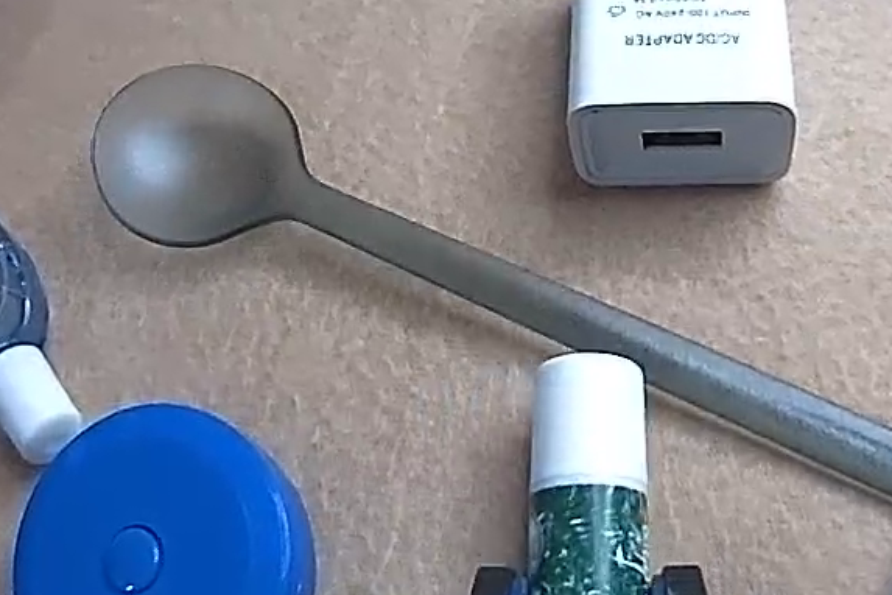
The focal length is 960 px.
Give me the width of the white cap at x=593, y=401, please. [millimeters]
=> 15 mm
Depth of the white cap at x=593, y=401 from the viewer in millimeters?
=> 128 mm
From this vantage point, how far off is the white charger at x=679, y=0 in millimeters?
=> 145 mm
